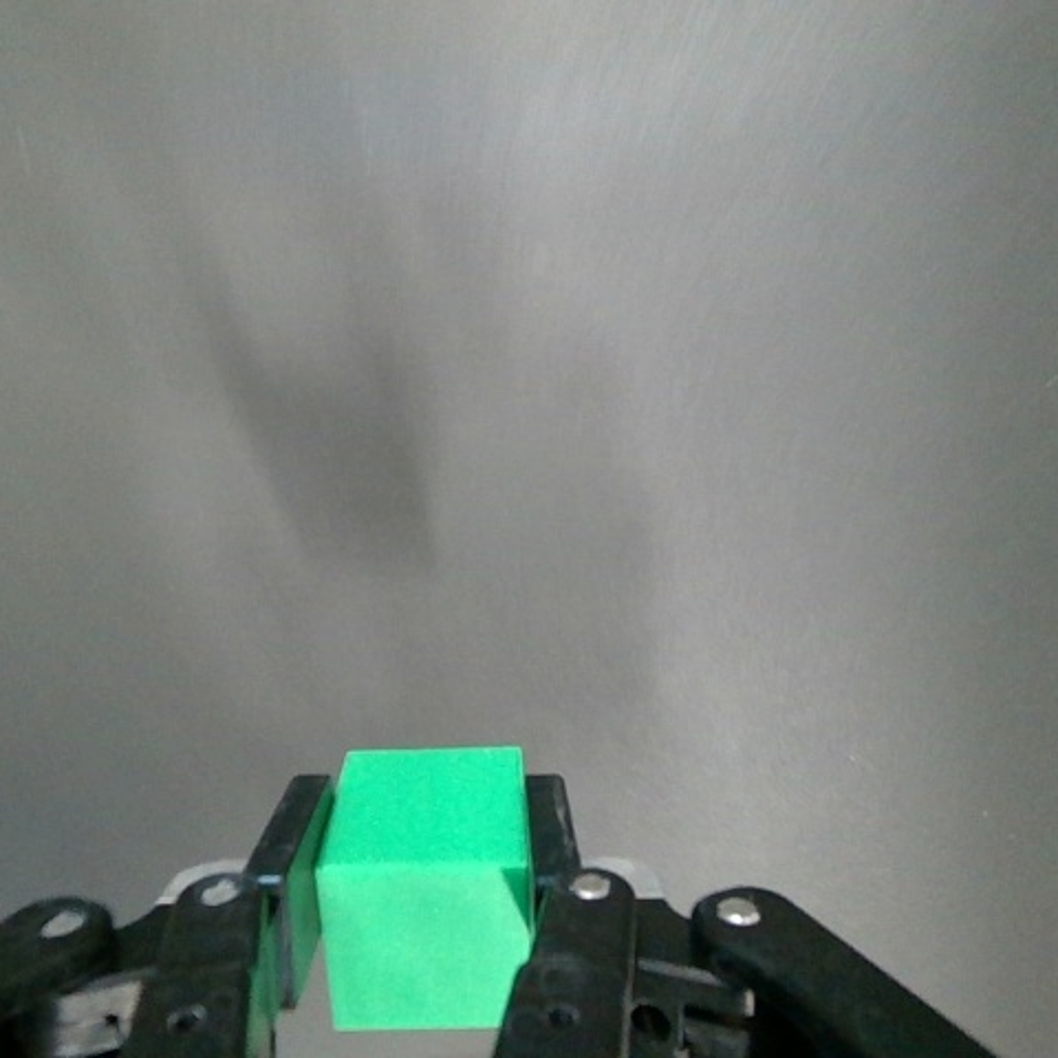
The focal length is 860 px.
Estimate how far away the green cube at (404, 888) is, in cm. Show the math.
Actual size ≈ 3.3 cm
Edge pixels: (318, 888), (532, 888)
Size in the image = 532 - 318 = 214 px
Depth = focal length × actual size / size in the image = 860 × 3.3 / 214 = 13.3 cm
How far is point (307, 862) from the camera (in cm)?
13.4
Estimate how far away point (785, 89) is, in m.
0.197
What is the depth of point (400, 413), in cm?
22.6
